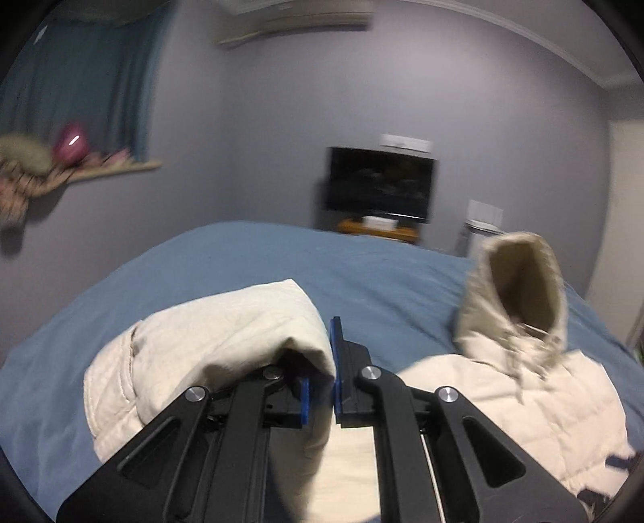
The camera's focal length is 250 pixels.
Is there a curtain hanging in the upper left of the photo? Yes, there is.
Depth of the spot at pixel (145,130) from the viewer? approximately 1.09 meters
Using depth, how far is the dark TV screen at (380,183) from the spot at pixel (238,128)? approximately 1.22 meters
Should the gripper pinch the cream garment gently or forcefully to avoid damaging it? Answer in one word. Gently
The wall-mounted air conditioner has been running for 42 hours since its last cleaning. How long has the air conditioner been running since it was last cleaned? 42 hours
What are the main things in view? Bed, hooded jacket, TV, curtain, air conditioner, gripper
